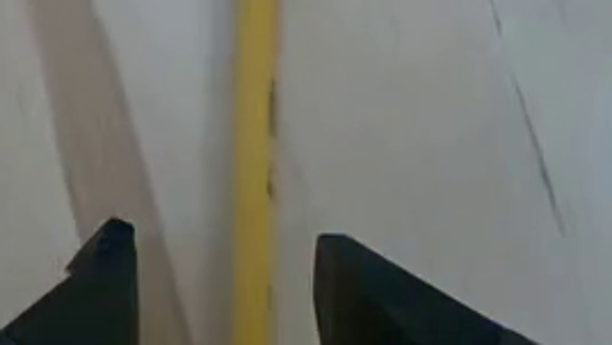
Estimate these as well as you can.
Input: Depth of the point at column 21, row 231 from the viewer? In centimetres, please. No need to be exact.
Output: 13
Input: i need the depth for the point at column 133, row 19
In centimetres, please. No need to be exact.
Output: 14
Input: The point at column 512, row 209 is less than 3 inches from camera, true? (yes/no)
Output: No.
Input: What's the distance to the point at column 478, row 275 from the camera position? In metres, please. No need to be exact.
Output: 0.15
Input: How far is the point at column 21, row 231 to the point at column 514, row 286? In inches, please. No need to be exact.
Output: 4
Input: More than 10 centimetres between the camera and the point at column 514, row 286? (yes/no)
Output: Yes.
